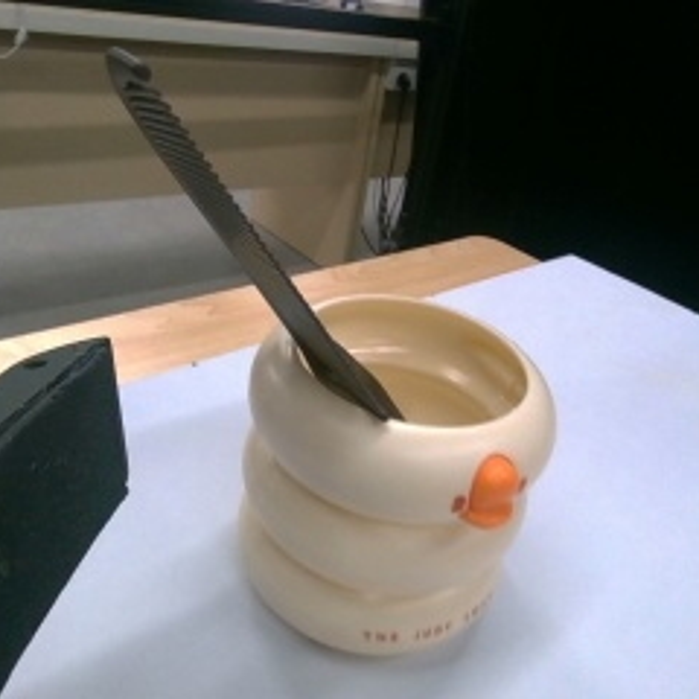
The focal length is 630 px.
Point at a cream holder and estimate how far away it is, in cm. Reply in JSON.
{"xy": [397, 473], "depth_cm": 17.6}
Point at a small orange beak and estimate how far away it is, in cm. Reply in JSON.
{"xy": [490, 490], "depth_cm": 17.7}
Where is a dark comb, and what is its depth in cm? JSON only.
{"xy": [237, 234], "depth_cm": 15.1}
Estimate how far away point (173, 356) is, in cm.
39.4
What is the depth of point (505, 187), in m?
1.439
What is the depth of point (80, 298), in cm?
171.9
